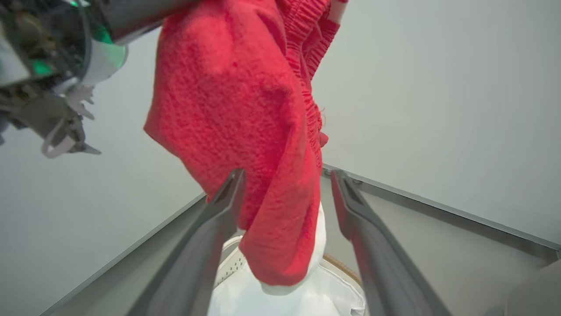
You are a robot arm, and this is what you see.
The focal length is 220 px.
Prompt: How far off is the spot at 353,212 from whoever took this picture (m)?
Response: Its depth is about 0.081 meters.

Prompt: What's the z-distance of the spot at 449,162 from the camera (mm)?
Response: The spot at 449,162 sits about 531 millimeters away.

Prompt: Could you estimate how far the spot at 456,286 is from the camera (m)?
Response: Close to 0.496 meters.

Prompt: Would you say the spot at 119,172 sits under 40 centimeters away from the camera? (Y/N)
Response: N.

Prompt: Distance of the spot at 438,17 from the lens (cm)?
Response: The camera is 41.2 centimeters from the spot at 438,17.

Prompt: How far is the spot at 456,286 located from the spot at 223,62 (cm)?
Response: 69.4 centimeters

